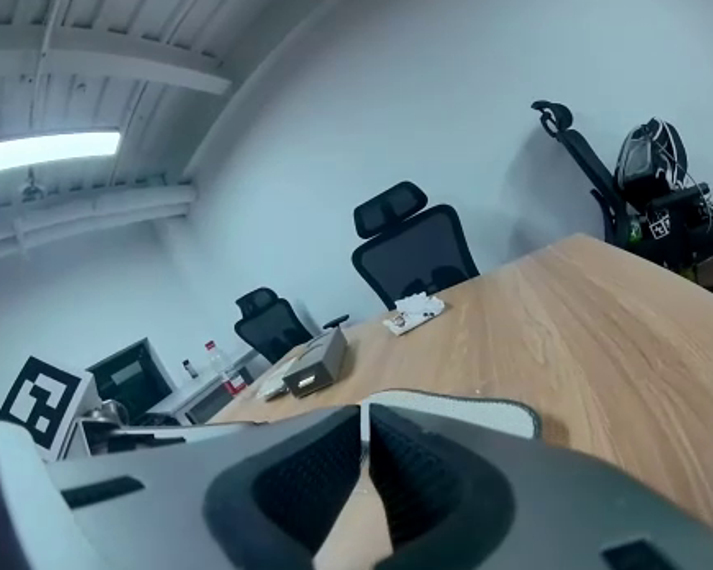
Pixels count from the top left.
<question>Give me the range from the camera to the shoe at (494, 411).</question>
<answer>Roughly 0.21 m from the viewpoint.</answer>
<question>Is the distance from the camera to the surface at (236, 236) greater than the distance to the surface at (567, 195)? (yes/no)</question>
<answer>yes</answer>
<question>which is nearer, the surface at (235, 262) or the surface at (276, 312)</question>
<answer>The surface at (276, 312).</answer>
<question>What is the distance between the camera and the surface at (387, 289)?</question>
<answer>Approximately 1.11 m.</answer>
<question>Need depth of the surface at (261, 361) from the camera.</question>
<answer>2.34 m from the camera.</answer>
